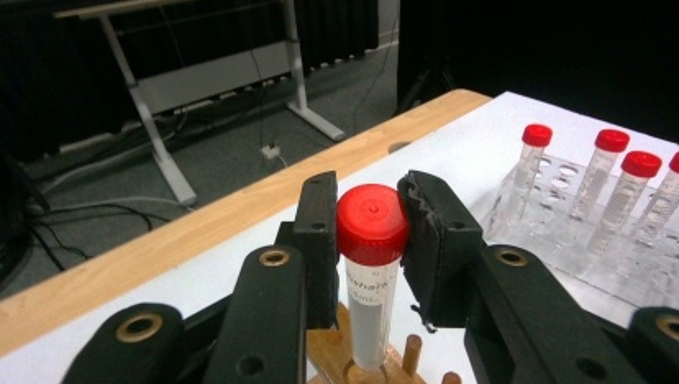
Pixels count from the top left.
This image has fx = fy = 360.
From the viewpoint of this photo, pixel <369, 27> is 2.57 meters away.
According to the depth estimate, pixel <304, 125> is 1.88 meters from the camera.
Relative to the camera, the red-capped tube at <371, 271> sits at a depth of 0.09 meters.
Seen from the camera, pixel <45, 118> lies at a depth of 1.68 meters.
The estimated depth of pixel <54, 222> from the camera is 1.40 meters.
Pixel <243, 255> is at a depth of 0.37 meters.
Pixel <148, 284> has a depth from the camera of 0.35 meters.
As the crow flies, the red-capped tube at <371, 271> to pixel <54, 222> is 1.74 meters.
